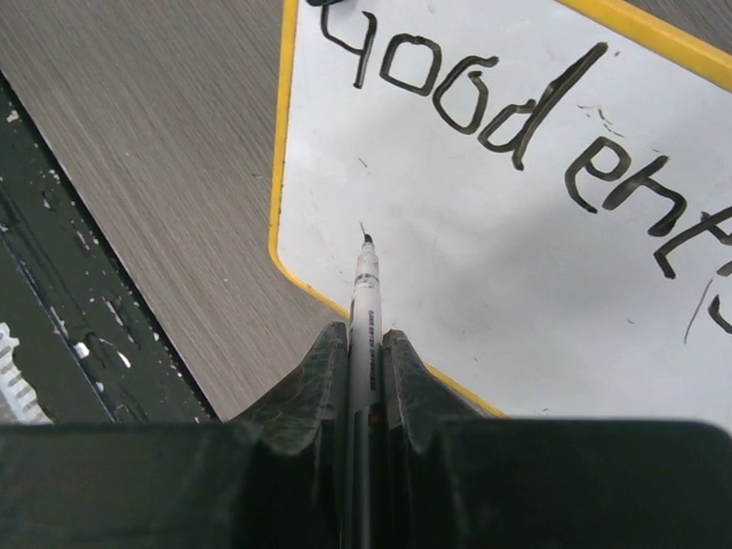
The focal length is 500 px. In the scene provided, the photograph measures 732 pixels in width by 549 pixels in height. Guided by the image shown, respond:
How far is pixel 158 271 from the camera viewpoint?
0.347 meters

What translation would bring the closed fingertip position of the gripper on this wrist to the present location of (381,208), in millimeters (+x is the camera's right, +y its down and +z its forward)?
(7, -49, 71)

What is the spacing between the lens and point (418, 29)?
0.515 feet

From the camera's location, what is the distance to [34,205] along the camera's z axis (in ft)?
1.189

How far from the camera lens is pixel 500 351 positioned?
0.245 m

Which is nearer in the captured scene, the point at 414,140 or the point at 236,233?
the point at 414,140

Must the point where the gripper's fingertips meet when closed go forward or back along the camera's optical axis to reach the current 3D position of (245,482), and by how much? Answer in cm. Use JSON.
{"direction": "back", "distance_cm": 10.7}

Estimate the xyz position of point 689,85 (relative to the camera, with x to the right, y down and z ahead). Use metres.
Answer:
(0.086, -0.050, 0.128)

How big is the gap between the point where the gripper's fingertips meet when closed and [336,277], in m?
0.128

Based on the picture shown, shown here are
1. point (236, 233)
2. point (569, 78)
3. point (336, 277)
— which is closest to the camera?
point (569, 78)

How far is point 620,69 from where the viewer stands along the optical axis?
0.134 m

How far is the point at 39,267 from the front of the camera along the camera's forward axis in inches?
14.23

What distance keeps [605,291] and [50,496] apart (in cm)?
19.1

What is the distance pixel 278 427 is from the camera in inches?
2.92

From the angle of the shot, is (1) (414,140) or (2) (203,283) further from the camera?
(2) (203,283)

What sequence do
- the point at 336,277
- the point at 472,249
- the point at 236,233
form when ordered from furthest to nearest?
1. the point at 236,233
2. the point at 336,277
3. the point at 472,249

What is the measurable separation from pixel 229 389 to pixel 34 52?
0.931ft

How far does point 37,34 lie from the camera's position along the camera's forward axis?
0.364 metres

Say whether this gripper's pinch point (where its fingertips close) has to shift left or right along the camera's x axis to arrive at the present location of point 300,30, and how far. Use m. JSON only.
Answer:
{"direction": "left", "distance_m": 0.024}

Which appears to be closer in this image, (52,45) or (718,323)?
(718,323)

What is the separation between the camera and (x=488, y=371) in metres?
0.261

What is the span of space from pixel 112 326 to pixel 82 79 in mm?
178

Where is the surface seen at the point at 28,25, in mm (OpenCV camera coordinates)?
(-246, -181, 365)

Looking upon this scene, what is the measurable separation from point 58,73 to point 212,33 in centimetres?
12.0

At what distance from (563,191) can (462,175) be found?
0.121 ft

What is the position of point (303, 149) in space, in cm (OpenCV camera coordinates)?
(-2.7, -5.5, 22.0)

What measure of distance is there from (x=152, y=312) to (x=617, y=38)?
0.321 m
